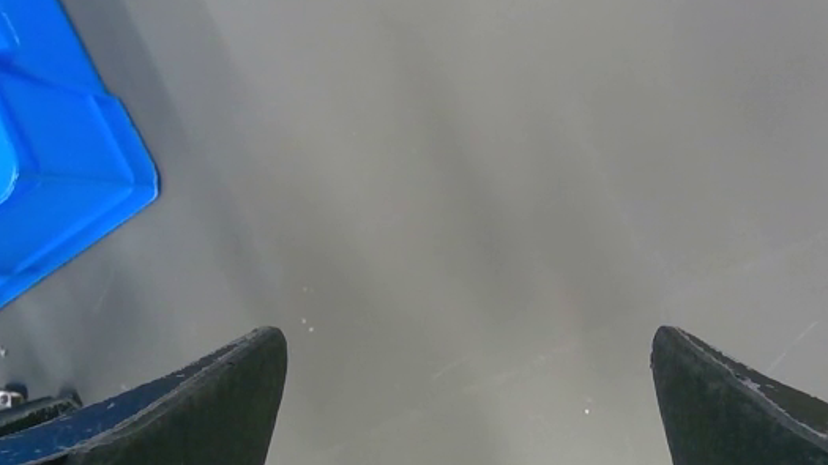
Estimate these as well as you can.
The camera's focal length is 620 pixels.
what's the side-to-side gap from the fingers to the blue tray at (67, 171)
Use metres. Around 0.167 metres left.
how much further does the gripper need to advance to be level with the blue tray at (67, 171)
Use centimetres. That'd be 10.9 centimetres.
